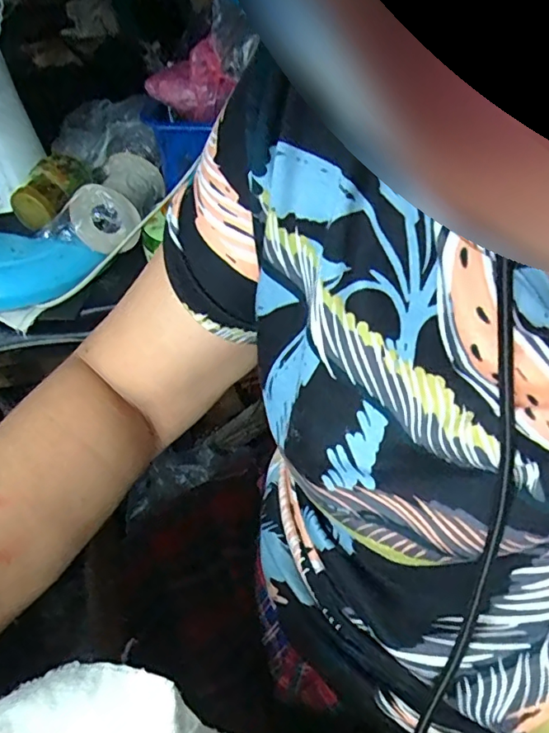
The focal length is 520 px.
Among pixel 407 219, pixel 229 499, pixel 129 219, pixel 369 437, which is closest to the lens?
pixel 407 219

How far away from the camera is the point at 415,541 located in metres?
0.235

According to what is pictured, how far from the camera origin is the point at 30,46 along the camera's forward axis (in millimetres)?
1228

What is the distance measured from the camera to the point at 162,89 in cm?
68.1

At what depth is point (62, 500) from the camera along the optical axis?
10.62 inches

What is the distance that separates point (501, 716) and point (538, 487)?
10.4cm

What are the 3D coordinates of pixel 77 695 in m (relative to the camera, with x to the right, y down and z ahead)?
(-0.082, 0.137, 0.218)

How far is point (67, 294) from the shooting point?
0.628 metres

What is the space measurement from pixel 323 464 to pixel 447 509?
0.060 m

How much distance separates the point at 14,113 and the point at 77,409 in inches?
19.75

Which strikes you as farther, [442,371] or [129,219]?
[129,219]

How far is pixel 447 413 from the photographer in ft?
0.703

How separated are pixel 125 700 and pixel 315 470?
0.419 feet

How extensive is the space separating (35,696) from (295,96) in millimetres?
261

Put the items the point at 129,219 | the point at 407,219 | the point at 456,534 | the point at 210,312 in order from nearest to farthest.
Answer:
the point at 407,219
the point at 456,534
the point at 210,312
the point at 129,219

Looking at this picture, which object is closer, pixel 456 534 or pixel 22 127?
pixel 456 534

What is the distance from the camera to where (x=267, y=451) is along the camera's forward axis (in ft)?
1.788

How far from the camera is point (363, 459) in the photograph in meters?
0.244

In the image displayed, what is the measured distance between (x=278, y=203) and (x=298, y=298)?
4.4cm

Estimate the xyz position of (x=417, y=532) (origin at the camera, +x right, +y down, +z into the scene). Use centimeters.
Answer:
(6.4, 7.4, 23.5)

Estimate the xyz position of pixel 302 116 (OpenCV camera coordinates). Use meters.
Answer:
(0.011, -0.097, 0.202)

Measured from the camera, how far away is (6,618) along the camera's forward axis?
0.253m

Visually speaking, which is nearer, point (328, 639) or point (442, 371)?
point (442, 371)
